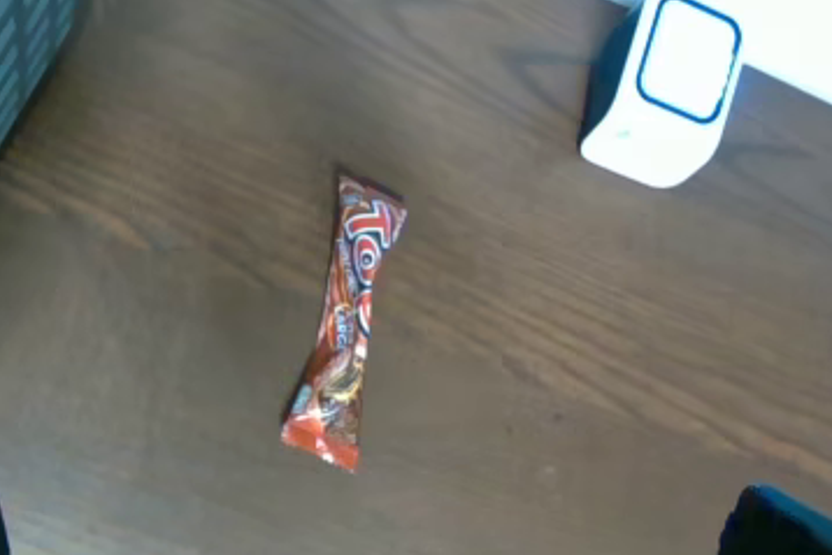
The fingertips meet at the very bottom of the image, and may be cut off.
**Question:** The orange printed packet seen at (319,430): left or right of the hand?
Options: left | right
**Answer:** left

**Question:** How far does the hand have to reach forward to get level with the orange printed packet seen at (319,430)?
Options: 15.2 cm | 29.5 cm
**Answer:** 29.5 cm

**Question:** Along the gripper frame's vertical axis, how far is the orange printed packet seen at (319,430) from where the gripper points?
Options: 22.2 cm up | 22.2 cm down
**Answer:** 22.2 cm down

